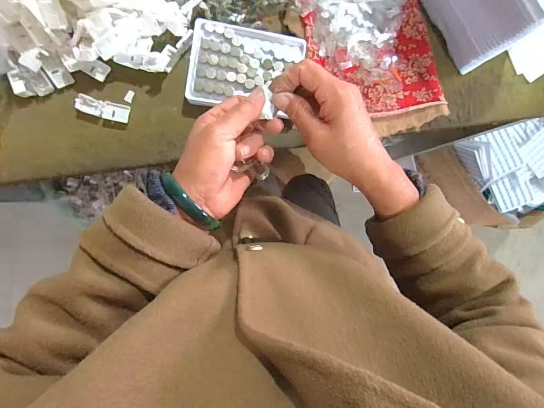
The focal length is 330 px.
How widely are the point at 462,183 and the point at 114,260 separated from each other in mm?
916

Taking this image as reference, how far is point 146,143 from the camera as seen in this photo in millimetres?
402

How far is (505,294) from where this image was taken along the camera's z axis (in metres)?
0.299

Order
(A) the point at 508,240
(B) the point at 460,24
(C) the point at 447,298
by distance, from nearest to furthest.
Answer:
(C) the point at 447,298, (B) the point at 460,24, (A) the point at 508,240

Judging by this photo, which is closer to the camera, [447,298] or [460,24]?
[447,298]

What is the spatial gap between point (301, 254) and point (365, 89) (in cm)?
23.1

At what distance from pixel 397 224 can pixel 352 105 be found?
0.116m

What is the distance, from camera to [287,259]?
0.953ft

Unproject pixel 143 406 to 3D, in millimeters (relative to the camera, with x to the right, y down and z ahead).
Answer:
(-67, 107, 180)

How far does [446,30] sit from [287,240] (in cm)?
33.5

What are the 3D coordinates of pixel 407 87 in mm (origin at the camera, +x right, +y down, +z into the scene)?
(169, -145, 400)

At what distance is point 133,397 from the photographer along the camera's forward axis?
7.13 inches

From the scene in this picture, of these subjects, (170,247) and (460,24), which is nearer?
(170,247)

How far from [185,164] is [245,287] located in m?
0.117

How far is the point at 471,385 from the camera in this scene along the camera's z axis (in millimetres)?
181

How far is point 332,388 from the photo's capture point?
15.3cm

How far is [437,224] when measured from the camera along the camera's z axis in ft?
0.952

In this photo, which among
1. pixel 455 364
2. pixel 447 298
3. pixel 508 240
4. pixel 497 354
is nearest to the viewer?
pixel 455 364

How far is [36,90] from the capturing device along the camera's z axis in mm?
387

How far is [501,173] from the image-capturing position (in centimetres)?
79.6

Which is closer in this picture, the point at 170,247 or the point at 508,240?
the point at 170,247

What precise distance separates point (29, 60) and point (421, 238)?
0.435m

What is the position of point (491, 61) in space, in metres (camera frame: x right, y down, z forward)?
(0.296, -0.192, 0.423)
